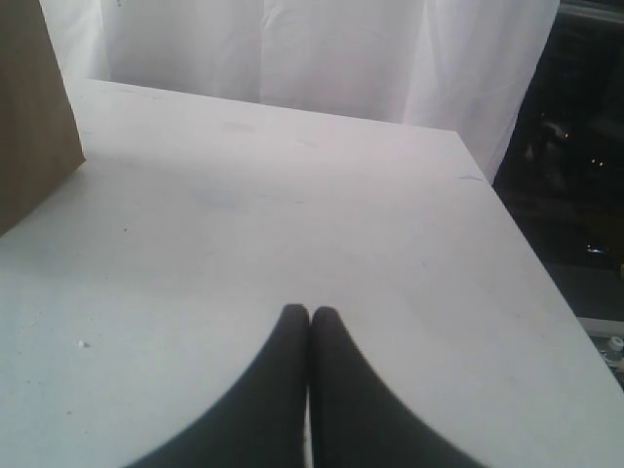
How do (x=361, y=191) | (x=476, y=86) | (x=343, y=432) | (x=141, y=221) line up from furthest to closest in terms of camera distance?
1. (x=476, y=86)
2. (x=361, y=191)
3. (x=141, y=221)
4. (x=343, y=432)

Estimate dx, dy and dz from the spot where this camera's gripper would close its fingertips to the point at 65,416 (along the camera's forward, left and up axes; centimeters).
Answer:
(15.3, 13.8, -8.3)

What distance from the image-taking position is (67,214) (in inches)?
17.02

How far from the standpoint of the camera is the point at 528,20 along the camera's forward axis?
703 millimetres

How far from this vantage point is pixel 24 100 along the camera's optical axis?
37.8 cm

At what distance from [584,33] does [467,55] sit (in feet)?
3.276

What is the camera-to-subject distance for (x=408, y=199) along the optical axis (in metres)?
0.544

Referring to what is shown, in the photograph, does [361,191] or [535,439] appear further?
[361,191]

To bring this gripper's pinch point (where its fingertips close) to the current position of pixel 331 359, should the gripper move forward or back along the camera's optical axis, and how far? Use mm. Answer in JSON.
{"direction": "back", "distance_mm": 31}

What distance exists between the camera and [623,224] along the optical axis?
1750 mm

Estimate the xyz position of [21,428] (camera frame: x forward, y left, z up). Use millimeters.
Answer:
(264, 158, -118)

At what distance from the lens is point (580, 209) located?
1.852m

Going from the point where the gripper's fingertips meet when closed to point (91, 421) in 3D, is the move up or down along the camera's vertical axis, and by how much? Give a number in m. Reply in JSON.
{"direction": "down", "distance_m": 0.086}

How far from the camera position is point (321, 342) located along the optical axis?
0.096 m

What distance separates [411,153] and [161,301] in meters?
0.415

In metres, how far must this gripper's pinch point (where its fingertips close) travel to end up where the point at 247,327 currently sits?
0.237

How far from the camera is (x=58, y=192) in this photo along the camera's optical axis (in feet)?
1.507

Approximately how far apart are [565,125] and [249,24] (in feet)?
4.478

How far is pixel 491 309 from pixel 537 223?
166.0 cm

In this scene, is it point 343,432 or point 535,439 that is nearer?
point 343,432

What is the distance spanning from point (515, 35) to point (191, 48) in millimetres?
488

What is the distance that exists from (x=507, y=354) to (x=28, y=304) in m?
0.346

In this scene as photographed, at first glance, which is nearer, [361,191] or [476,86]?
[361,191]

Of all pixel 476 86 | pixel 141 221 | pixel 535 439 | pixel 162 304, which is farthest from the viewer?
pixel 476 86

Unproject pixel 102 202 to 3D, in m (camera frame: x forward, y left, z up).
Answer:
(0.456, 0.196, 0.010)

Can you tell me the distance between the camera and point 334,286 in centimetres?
39.9

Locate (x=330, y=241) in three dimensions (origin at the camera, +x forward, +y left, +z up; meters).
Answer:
(0.453, -0.018, -0.027)
